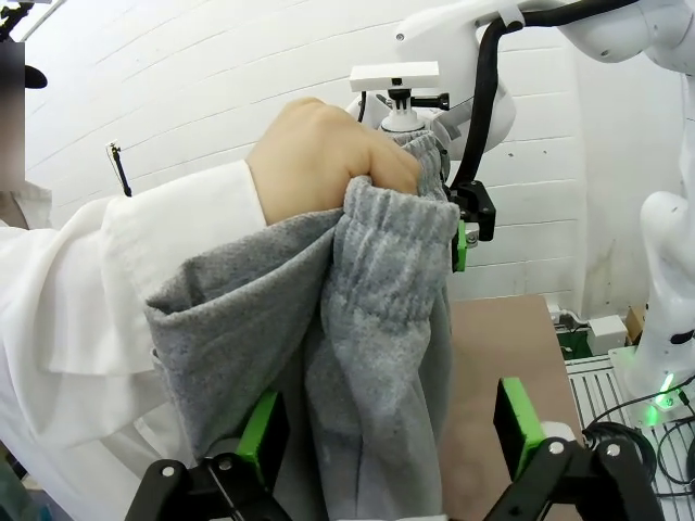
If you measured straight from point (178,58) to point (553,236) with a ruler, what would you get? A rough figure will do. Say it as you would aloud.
seven feet
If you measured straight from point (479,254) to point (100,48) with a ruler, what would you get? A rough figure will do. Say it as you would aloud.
eight feet
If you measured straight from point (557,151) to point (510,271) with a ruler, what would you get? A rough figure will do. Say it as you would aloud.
two feet
